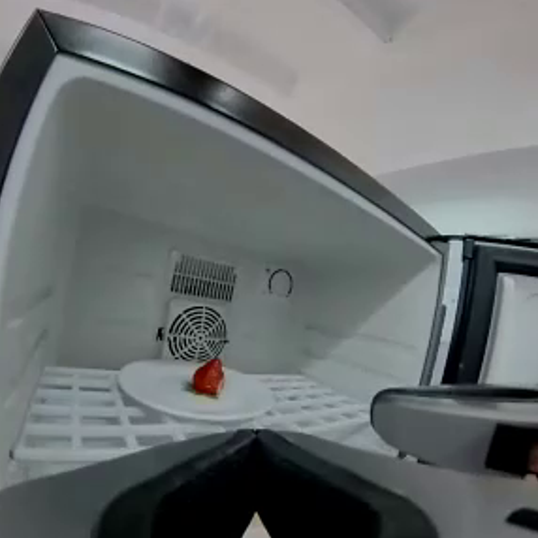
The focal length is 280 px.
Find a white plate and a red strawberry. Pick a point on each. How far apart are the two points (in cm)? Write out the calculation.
White plate: at (157, 384), depth ≈ 26.0 cm
Red strawberry: at (207, 380), depth ≈ 26.2 cm
Offset in the image plane ≈ 5.0 cm
Depth offset = 26.2 - 26.0 = 0.2 cm
Distance = √(offset in the image plane² + depth offset²) = √(5.0² + 0.2²) = 5.0 cm
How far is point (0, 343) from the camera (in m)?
0.10
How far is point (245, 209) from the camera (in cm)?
24.1
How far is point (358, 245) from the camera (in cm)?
29.1
